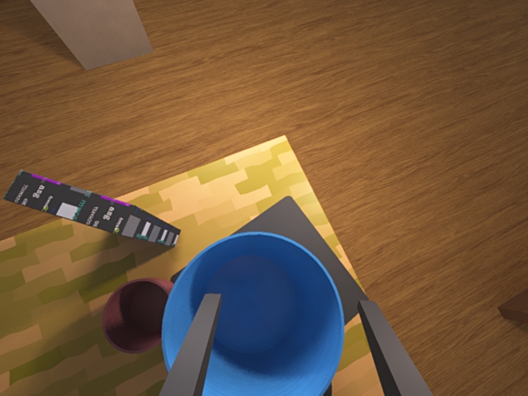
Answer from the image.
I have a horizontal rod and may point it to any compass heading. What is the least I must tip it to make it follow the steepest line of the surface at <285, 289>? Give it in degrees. 0
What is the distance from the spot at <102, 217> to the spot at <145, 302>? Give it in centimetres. 27.1
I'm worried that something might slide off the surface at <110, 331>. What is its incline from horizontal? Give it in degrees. 88
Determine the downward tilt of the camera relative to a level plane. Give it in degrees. 75
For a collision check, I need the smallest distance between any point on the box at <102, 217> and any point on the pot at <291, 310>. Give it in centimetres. 7.2
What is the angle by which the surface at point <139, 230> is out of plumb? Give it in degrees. 0
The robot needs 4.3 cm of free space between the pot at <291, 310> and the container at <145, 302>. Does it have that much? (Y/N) N.
